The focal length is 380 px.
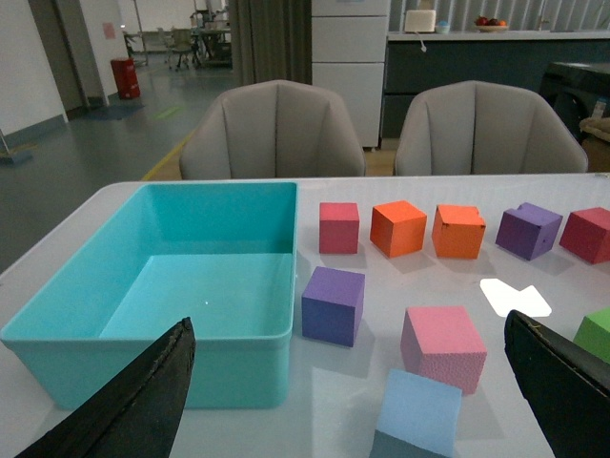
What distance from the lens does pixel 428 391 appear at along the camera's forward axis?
0.30 metres

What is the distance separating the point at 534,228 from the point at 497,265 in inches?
2.85

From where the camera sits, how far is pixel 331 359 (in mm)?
410

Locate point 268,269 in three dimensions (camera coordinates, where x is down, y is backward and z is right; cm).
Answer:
(5.1, -55.3, -5.3)

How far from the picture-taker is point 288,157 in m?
1.04

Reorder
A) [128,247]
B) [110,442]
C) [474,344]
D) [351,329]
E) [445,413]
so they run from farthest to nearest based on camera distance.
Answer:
1. [128,247]
2. [351,329]
3. [474,344]
4. [445,413]
5. [110,442]

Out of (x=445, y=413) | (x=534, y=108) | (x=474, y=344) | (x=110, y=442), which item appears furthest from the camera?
(x=534, y=108)

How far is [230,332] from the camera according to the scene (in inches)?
17.46

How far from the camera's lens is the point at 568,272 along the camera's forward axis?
0.54 metres

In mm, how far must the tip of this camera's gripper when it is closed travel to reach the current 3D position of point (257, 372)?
244

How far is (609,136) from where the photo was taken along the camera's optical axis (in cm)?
165.4

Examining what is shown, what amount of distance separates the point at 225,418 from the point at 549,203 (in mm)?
711

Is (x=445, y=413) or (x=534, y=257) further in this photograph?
(x=534, y=257)

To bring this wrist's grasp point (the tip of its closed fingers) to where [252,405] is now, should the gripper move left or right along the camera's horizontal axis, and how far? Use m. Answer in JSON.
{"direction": "left", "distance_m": 0.058}

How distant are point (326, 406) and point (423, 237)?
1.169 ft

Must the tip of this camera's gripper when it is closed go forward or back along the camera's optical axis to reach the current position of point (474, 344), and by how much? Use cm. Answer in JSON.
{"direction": "forward", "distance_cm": 23.8}

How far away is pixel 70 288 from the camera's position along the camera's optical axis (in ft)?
1.27

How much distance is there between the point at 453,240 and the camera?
0.55 metres

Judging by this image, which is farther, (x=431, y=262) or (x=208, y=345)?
(x=431, y=262)

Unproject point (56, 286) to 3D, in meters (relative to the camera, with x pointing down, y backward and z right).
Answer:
(0.051, -0.367, -0.242)

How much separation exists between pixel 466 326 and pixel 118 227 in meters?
0.43

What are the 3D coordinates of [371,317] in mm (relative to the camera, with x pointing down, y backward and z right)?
(101, -466, 81)

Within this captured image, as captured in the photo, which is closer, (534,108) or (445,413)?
(445,413)

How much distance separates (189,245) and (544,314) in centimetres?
50.7

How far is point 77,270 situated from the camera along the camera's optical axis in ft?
1.31

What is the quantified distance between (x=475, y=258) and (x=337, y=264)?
20.5 cm

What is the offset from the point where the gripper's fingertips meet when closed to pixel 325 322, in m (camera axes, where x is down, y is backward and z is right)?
(0.074, -0.310, 0.013)
